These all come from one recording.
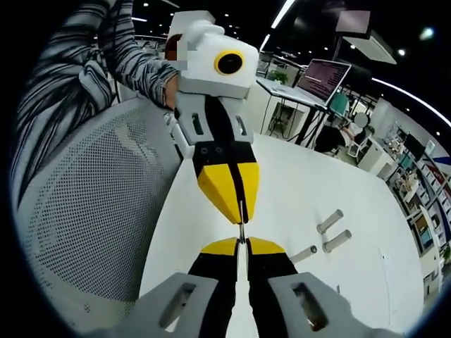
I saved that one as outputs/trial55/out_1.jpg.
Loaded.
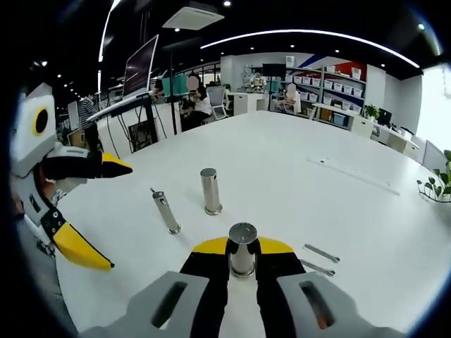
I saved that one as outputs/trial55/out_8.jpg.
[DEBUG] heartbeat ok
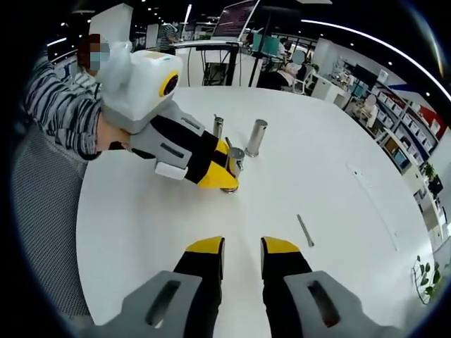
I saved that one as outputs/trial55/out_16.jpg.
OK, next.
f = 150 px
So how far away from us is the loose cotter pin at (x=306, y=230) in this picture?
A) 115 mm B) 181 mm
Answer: B
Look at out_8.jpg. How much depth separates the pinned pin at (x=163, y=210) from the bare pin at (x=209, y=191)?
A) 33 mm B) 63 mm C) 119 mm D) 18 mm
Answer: A
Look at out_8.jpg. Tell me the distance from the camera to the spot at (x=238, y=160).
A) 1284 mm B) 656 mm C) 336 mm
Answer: C
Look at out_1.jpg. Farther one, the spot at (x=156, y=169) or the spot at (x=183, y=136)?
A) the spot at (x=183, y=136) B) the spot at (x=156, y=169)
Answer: B
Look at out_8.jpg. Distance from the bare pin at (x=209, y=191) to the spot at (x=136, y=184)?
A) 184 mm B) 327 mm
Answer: A
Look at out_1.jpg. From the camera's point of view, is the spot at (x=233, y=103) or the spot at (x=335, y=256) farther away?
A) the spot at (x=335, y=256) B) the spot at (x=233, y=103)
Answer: A
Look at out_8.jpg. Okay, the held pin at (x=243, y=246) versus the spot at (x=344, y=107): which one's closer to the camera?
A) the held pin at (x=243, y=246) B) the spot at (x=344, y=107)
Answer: A
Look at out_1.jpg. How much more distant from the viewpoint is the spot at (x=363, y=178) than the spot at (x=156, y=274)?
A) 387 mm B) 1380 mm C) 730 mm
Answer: A
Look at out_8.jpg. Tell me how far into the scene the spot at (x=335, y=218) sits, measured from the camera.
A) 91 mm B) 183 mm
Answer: B
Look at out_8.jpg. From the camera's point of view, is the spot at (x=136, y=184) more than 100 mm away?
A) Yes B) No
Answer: A
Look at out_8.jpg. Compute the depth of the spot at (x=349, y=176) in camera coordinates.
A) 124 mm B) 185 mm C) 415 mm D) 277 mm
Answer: D
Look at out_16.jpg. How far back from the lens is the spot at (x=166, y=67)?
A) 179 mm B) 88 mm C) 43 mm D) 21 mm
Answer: B
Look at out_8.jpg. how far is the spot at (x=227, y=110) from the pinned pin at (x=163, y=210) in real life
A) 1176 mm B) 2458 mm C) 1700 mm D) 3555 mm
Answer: D
